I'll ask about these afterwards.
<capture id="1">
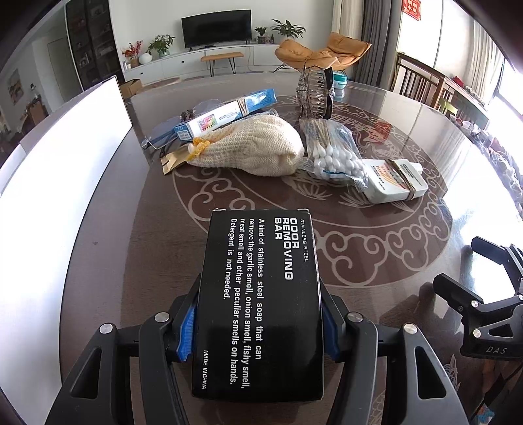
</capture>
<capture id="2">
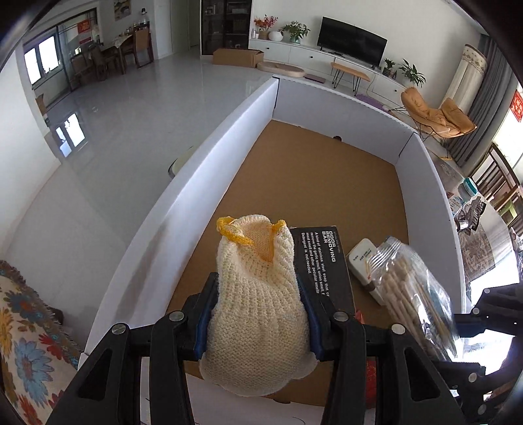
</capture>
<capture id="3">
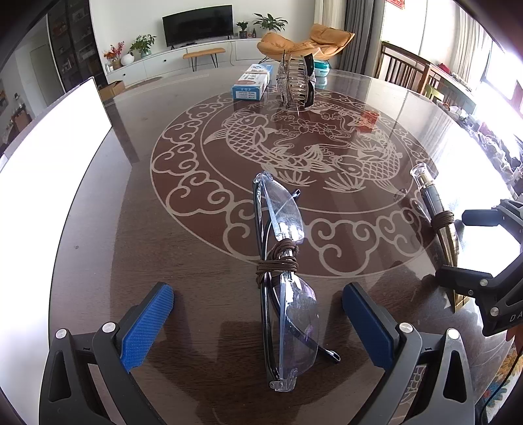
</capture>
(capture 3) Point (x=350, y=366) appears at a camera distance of 9 centimetres.
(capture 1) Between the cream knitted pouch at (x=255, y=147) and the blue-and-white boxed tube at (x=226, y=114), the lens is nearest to the cream knitted pouch.
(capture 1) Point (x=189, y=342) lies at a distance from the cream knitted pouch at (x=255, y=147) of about 14 centimetres.
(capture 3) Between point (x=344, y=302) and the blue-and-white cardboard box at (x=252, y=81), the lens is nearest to point (x=344, y=302).
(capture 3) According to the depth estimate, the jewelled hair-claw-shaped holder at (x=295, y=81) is 21 centimetres from the camera.
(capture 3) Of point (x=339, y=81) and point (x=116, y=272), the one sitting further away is point (x=339, y=81).
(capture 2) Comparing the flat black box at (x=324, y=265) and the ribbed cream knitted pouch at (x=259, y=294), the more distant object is the flat black box.
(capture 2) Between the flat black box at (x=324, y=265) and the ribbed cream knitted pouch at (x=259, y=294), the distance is 12 centimetres.
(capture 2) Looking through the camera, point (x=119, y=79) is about 214 centimetres away.
